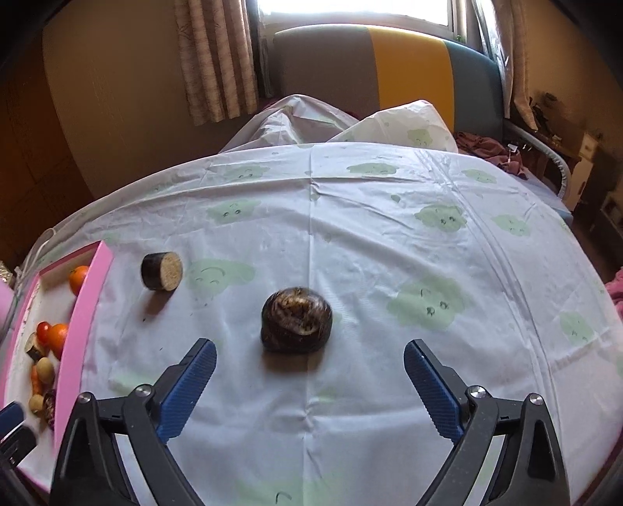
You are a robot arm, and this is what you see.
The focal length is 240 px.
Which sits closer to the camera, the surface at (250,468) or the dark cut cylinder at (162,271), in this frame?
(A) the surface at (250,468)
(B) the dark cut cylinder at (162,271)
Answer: A
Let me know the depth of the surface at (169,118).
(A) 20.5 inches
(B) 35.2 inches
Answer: B
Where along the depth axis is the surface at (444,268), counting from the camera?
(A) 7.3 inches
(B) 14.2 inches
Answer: A
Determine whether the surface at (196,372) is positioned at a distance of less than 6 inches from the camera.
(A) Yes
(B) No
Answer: A
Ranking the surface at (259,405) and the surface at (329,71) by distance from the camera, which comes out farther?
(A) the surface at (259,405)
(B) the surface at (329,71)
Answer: B
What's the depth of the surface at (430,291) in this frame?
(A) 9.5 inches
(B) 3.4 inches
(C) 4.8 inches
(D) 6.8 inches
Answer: D
